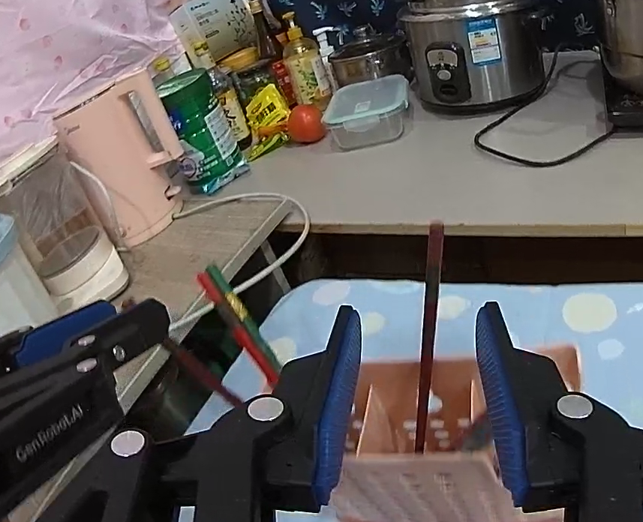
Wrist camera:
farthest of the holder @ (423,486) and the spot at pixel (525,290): spot at pixel (525,290)
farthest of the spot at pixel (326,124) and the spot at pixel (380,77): spot at pixel (380,77)
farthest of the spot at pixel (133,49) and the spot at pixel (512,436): spot at pixel (133,49)
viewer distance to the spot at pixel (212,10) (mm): 1004
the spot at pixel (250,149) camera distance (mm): 957
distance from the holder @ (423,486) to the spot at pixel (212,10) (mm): 1111
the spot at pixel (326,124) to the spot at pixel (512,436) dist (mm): 744
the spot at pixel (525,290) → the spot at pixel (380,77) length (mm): 653
